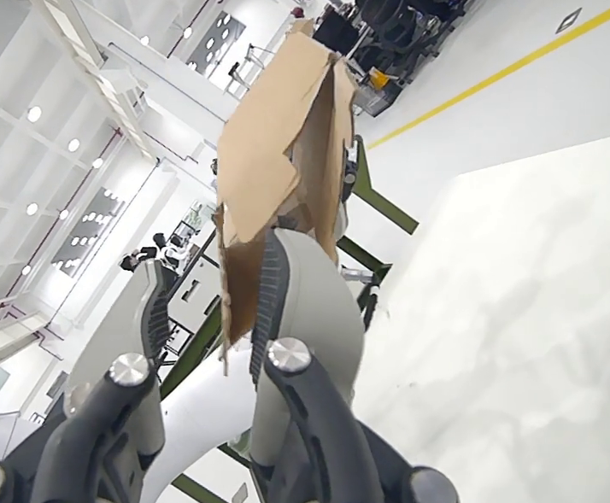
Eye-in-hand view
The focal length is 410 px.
(1) Camera distance of the spot at [406, 415]? Answer in a sentence.
Solution: The depth is 1.6 ft.
(2) Measure the spot at [406, 415] to the spot at [97, 283], straight line. Tell me briefly.
Solution: 19.1 ft or so.
(3) Tell me the distance between the camera and the spot at [470, 34]. Tell me briefly.
Solution: 10.7 ft or so.
